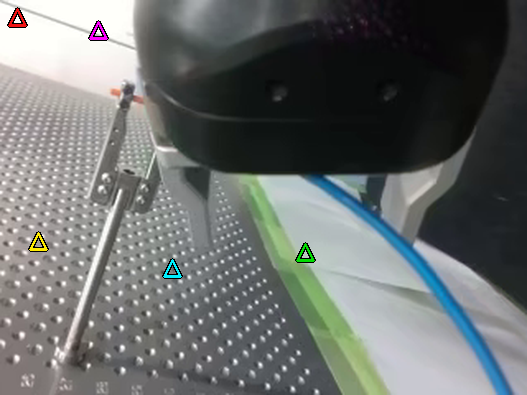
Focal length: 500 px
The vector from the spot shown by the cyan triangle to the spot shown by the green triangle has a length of twenty centimetres.
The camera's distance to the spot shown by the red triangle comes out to one hundred eighteen centimetres.
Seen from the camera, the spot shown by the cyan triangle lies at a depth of forty-four centimetres.
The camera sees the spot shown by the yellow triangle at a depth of thirty-nine centimetres.
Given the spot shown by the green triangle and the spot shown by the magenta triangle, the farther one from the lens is the spot shown by the magenta triangle.
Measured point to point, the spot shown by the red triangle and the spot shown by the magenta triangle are eighteen centimetres apart.
